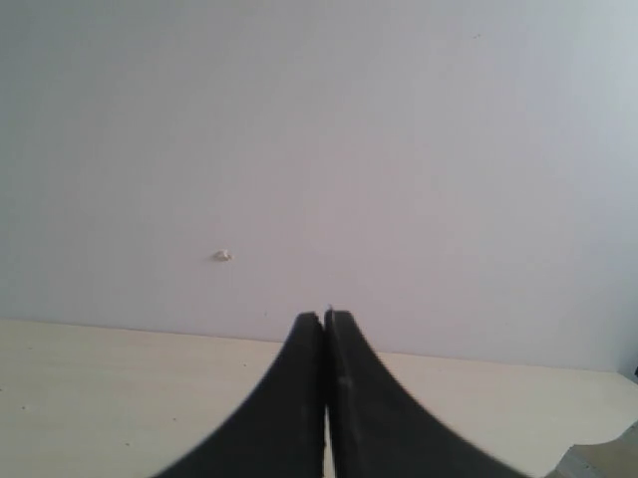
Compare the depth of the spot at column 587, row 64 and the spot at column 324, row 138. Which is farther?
spot at column 587, row 64
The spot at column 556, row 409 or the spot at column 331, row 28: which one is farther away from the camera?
spot at column 556, row 409
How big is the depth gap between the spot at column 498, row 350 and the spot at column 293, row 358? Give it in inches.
32
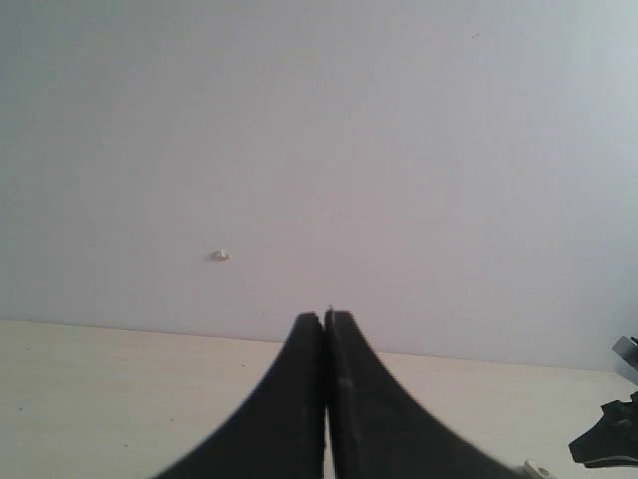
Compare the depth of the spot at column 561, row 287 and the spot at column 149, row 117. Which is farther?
spot at column 561, row 287
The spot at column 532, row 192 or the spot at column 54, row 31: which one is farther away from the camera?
spot at column 532, row 192
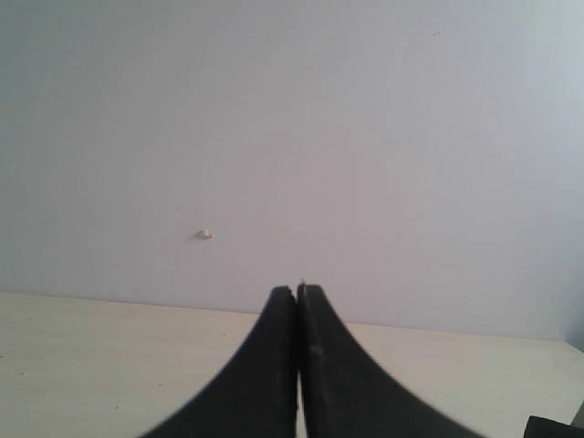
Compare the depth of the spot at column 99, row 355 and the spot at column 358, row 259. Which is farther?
spot at column 358, row 259
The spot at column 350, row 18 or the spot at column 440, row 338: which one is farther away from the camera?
spot at column 440, row 338
